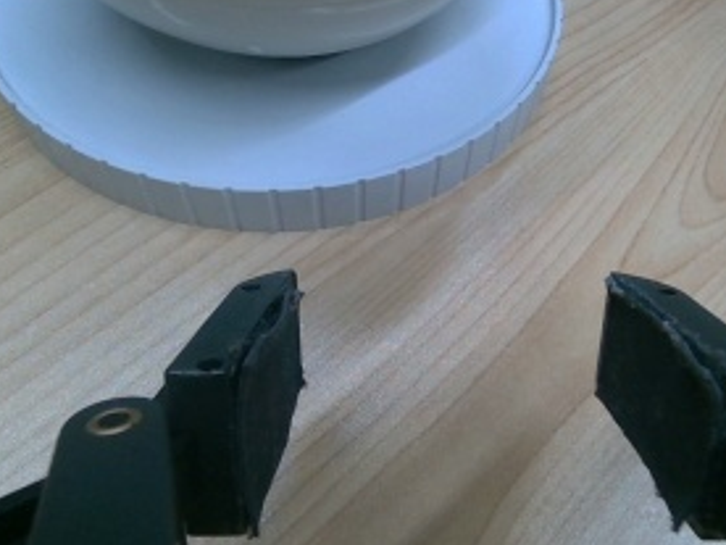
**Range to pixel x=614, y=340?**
About 0.089 m from the camera.

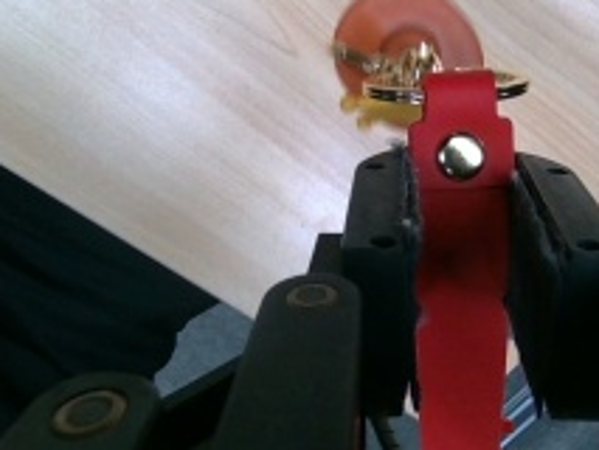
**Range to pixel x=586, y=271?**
About 0.070 m from the camera.

